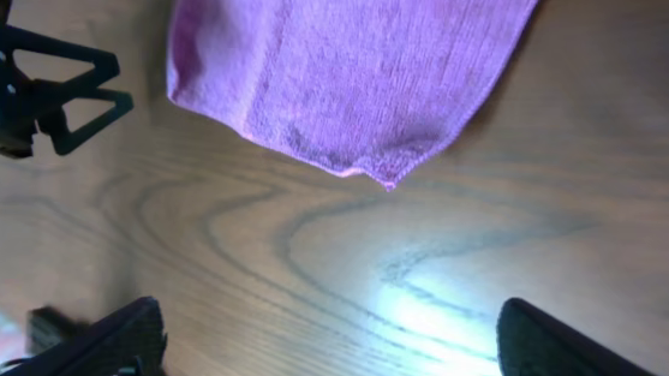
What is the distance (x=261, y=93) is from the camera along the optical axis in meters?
0.289

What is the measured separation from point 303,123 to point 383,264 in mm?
111

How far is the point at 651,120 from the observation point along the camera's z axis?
6.75 inches

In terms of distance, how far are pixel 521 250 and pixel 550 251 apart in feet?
0.042

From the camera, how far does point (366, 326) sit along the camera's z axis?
0.826 ft

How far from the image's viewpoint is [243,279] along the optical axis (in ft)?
1.035

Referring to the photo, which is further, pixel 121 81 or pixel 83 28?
pixel 83 28

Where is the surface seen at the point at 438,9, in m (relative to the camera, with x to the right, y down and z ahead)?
(0.059, -0.101, 0.219)

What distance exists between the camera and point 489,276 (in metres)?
0.210

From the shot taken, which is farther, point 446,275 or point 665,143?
point 446,275

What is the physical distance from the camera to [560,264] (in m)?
0.191

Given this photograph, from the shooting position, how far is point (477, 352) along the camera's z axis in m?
0.213

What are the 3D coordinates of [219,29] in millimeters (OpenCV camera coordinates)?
(-98, -135, 327)

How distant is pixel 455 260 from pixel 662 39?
0.451 ft

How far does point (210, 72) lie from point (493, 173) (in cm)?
24.5

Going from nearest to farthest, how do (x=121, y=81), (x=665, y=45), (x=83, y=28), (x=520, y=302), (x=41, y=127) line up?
(x=520, y=302)
(x=665, y=45)
(x=41, y=127)
(x=121, y=81)
(x=83, y=28)

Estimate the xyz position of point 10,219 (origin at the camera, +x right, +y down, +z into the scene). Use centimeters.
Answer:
(-53.4, 5.1, 62.4)

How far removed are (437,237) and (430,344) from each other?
2.48 inches

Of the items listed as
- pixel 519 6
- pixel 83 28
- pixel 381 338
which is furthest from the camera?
pixel 83 28

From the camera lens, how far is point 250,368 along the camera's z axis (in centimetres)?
31.2

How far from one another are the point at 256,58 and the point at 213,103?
0.196ft

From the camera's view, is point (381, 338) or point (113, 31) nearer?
point (381, 338)

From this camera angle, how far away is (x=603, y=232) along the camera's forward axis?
0.595ft
